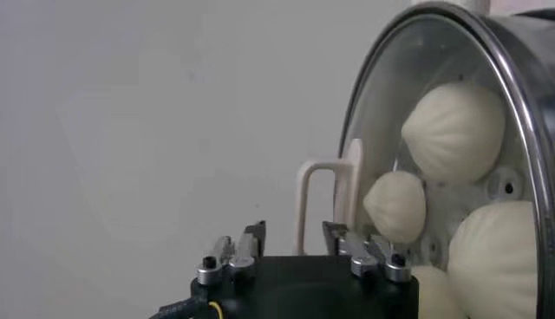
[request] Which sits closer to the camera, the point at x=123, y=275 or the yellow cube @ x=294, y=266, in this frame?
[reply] The camera can't see the yellow cube from here.
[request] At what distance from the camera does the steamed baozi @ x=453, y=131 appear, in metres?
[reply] Maybe 0.202 m.
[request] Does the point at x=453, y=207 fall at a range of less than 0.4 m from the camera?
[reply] yes
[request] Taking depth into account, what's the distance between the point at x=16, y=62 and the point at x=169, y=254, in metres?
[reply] Best guess: 0.428 m.
